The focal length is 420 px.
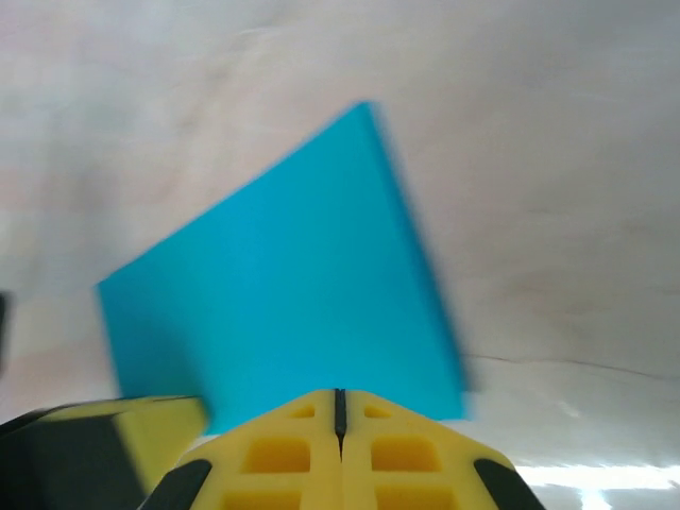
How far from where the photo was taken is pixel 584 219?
97 millimetres

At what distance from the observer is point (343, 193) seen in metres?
0.138

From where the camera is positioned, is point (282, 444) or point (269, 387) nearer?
point (282, 444)

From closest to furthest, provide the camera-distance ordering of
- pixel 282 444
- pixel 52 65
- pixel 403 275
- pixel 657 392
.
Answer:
1. pixel 282 444
2. pixel 657 392
3. pixel 403 275
4. pixel 52 65

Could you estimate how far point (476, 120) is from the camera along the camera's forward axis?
0.109 metres

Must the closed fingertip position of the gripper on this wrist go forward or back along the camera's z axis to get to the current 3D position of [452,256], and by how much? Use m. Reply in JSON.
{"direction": "forward", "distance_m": 0.025}

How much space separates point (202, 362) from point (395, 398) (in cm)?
10.4

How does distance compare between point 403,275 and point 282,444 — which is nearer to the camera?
point 282,444

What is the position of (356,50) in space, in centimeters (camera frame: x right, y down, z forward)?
(0.7, -6.4, 12.8)

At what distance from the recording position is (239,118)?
0.163 meters

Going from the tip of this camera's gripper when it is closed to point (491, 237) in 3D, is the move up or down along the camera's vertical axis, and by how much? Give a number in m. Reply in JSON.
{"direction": "up", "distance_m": 0.040}

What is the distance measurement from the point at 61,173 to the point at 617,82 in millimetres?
302

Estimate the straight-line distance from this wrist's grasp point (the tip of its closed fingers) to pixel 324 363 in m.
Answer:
0.058

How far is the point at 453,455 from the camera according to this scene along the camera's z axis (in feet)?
0.210

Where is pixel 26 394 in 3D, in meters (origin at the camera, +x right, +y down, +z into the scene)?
(-0.281, 0.126, 0.376)

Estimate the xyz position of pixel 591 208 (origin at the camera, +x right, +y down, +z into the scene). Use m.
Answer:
(0.060, -0.011, 0.096)

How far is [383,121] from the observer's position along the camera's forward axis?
12.6 cm

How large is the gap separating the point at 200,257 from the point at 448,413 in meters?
0.125

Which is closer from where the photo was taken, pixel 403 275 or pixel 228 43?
pixel 403 275

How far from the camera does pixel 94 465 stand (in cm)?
16.2

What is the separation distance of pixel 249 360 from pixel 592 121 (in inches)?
5.77

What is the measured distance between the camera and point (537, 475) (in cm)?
11.1

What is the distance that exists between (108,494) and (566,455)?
16.3 cm

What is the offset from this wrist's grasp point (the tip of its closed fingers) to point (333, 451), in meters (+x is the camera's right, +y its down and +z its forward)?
(-0.002, -0.004, -0.027)

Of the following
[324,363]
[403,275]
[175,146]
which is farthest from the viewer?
[175,146]

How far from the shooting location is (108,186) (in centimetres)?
23.4

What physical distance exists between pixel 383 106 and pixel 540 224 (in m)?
0.057
